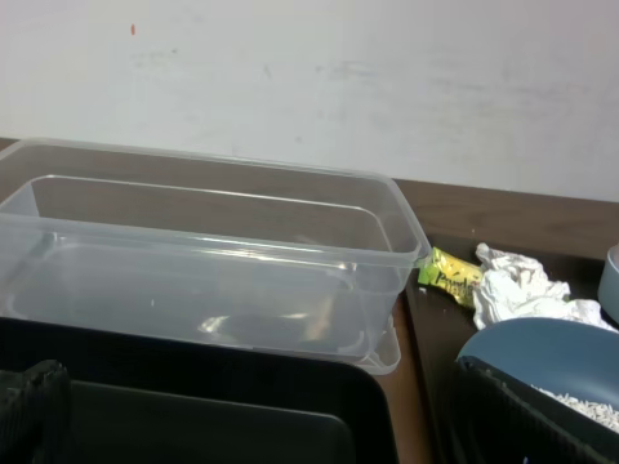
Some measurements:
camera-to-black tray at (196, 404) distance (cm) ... 27
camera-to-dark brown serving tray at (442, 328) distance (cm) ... 35
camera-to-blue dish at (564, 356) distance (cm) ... 29
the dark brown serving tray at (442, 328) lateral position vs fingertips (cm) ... 16 right
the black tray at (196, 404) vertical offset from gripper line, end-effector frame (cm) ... 15 down
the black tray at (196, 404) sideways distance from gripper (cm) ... 4 left
